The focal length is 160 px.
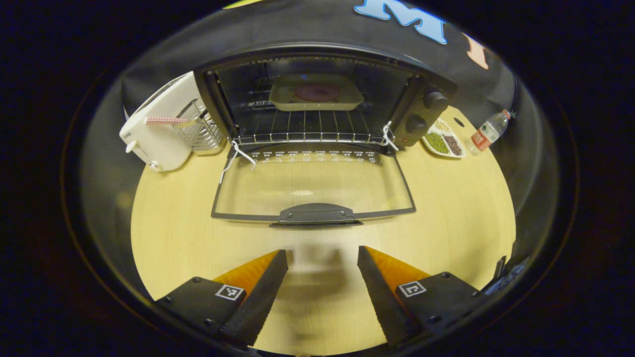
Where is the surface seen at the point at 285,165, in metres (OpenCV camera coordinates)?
(-0.050, -0.029, 0.242)

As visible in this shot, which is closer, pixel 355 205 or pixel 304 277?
pixel 304 277

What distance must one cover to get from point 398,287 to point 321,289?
12.9 centimetres

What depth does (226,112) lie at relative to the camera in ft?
0.575

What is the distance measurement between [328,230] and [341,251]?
0.119 ft

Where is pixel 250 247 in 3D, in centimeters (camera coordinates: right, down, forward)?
(-8.9, 9.8, 18.0)

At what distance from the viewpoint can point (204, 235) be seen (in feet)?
0.594

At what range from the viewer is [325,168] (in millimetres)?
241

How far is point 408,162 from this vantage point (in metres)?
0.257

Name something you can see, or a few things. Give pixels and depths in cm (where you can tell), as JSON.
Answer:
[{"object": "pale wooden table", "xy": [446, 218], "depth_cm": 20.2}, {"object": "wire rack", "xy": [307, 131]}, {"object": "black electric oven", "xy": [317, 94]}]

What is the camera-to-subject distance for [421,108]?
0.164 metres

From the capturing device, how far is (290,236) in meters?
0.192

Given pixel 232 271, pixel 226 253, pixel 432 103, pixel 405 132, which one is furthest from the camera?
pixel 405 132

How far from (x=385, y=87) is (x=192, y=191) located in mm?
366

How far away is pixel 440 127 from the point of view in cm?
29.5

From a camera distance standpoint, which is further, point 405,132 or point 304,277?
point 405,132

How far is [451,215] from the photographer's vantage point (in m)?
0.204

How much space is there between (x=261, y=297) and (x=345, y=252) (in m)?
0.135
